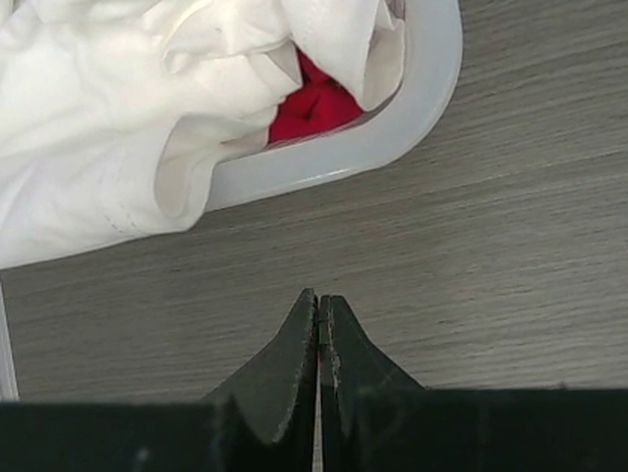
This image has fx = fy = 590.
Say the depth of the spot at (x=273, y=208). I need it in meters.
Measured from the camera, the spot at (x=273, y=208) is 0.296 m away.
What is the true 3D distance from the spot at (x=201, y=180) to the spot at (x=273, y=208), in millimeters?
Going straight from the spot at (x=201, y=180) to the spot at (x=273, y=208) covers 118 mm.
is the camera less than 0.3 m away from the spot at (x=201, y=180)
yes
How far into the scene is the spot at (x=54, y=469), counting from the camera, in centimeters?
Measured from the camera, the spot at (x=54, y=469) is 3.2 cm away.
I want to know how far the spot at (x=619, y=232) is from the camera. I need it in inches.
The distance from the camera to the spot at (x=619, y=232) is 9.7 in.
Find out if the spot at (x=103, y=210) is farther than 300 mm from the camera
no
